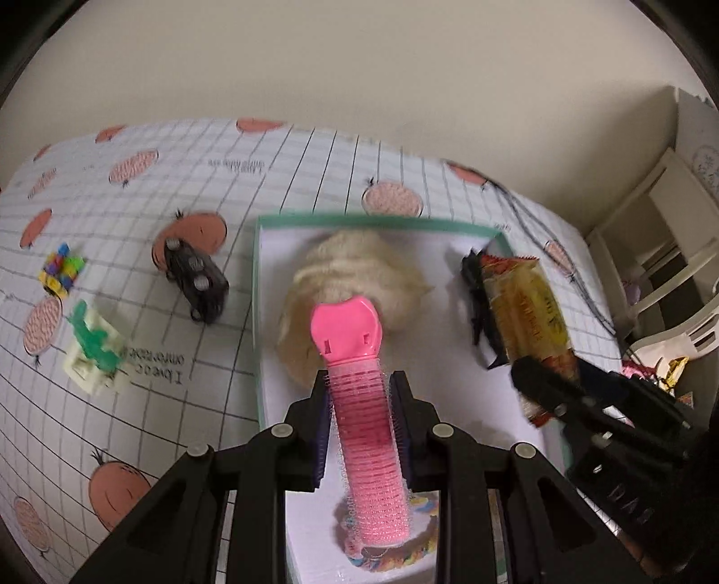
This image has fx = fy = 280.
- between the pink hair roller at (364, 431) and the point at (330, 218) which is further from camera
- The point at (330, 218).
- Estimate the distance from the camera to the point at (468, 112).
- 296 mm.
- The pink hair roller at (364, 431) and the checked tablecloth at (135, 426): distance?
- 157 mm.
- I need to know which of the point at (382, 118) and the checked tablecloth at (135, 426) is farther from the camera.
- The point at (382, 118).
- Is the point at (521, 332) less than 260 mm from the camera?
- Yes.
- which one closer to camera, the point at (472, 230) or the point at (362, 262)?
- The point at (362, 262).
